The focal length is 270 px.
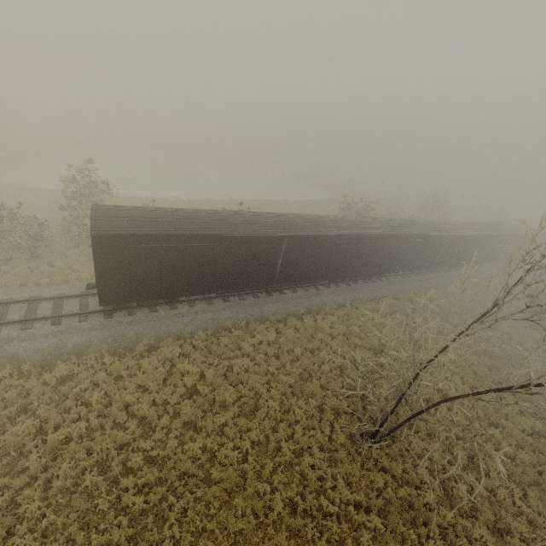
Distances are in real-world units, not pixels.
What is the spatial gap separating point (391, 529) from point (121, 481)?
28.2 feet

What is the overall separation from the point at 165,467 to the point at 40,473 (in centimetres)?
365

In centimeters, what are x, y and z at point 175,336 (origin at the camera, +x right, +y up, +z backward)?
(-500, -325, -1396)

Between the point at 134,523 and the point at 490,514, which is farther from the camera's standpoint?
the point at 490,514

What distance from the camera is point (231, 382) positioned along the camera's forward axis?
12.6 metres

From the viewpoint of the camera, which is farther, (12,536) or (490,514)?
(490,514)

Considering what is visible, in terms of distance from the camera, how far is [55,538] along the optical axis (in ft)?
23.1

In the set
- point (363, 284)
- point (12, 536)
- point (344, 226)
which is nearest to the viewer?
point (12, 536)

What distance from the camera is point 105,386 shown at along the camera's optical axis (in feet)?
35.9

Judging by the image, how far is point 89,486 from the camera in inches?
319

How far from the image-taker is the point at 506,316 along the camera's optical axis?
6.74 meters

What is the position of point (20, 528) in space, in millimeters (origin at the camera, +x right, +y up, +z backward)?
(-6678, -6745, -7207)

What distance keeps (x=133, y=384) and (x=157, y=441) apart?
2.51m

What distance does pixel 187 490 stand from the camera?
28.0 feet

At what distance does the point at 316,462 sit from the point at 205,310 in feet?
30.2

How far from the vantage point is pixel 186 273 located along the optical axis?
1381 centimetres

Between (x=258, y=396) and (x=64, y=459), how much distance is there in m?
7.00

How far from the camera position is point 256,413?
1125cm

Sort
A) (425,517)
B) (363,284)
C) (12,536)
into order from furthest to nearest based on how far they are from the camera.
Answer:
(363,284), (425,517), (12,536)

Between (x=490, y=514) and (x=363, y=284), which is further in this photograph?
(x=363, y=284)
